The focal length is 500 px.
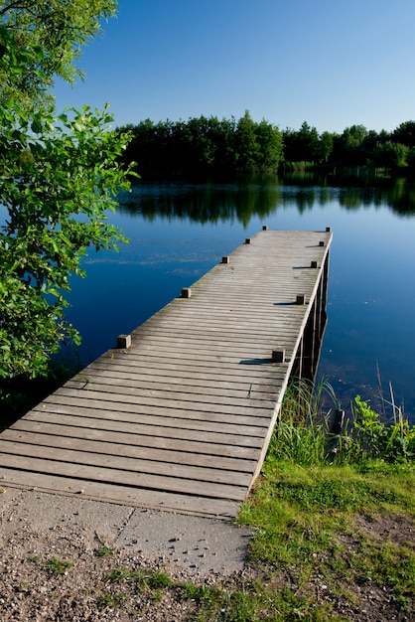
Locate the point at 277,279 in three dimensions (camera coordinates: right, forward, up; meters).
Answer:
(1.55, 10.96, 0.69)

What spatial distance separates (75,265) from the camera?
17.9 feet

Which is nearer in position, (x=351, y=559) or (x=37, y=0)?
(x=351, y=559)

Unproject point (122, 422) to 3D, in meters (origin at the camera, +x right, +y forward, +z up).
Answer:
(-0.83, 4.86, -1.09)

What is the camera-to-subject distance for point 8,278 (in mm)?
4391

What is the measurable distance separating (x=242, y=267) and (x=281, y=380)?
22.0ft

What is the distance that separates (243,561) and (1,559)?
4.92 ft

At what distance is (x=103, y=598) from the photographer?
2.80 meters

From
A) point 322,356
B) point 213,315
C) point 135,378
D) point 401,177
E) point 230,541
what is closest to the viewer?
point 230,541

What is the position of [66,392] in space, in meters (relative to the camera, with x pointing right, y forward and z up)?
(-1.58, 5.54, -0.92)

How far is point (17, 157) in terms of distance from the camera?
15.0ft

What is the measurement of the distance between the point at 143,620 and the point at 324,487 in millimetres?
1873

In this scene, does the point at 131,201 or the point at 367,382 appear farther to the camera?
the point at 131,201

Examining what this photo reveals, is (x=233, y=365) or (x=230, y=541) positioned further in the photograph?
(x=233, y=365)

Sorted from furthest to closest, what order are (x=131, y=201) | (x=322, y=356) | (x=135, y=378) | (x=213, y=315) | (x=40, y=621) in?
(x=131, y=201), (x=322, y=356), (x=213, y=315), (x=135, y=378), (x=40, y=621)

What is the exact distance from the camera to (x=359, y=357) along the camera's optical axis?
11273mm

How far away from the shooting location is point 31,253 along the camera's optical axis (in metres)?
4.99

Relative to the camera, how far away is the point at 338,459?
564 cm

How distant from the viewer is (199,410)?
512 centimetres

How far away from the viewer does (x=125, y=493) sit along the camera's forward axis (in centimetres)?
380

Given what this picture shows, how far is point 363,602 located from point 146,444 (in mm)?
2244

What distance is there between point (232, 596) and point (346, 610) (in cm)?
63

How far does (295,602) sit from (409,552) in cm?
92
